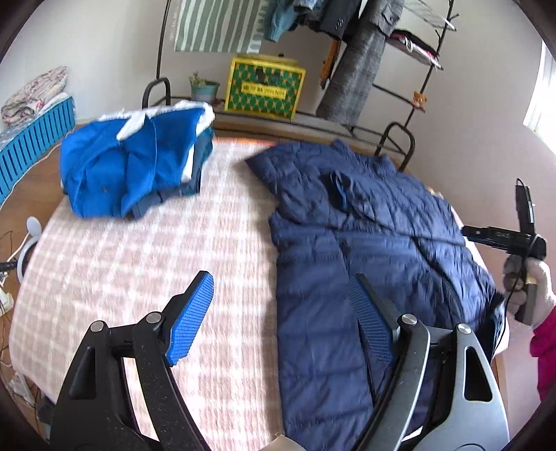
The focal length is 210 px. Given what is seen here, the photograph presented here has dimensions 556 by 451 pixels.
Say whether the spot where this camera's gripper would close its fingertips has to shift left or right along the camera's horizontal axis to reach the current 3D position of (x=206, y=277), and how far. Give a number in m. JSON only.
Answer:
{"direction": "left", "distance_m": 0.037}

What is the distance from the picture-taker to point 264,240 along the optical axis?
328mm

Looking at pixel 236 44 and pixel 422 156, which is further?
pixel 422 156

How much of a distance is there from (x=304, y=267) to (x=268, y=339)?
0.359 feet

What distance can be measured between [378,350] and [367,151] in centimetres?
165.3

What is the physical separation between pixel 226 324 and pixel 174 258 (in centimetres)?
12.2

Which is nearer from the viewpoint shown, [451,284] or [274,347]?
[274,347]

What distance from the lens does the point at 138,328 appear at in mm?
60

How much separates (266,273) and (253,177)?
8.61 inches

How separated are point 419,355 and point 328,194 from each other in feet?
1.205

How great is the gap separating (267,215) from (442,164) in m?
1.472

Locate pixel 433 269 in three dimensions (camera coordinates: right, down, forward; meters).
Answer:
(0.297, 0.096, 0.326)

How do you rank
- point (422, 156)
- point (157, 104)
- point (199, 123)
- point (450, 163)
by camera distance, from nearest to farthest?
point (199, 123)
point (157, 104)
point (450, 163)
point (422, 156)

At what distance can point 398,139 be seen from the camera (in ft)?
4.885

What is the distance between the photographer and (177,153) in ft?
0.936

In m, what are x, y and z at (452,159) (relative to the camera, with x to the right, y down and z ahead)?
(1.189, -0.415, 1.070)

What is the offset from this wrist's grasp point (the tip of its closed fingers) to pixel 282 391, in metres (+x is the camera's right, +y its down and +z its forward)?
(0.004, 0.146, 0.041)

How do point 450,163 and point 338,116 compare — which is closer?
point 338,116

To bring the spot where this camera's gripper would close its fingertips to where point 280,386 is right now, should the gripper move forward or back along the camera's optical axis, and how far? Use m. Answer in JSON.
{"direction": "forward", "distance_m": 0.046}

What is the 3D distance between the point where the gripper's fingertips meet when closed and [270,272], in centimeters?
16.7

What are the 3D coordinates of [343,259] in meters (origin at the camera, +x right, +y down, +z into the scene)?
(0.096, 0.061, 0.309)

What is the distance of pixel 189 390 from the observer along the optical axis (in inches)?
6.42

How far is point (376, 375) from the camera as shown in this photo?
18.8 cm

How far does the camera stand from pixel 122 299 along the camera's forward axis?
0.217 metres

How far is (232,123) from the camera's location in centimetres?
120.3

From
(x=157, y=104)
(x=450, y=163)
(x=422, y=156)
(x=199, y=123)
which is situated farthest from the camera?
(x=422, y=156)

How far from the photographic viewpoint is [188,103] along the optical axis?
1.290 ft
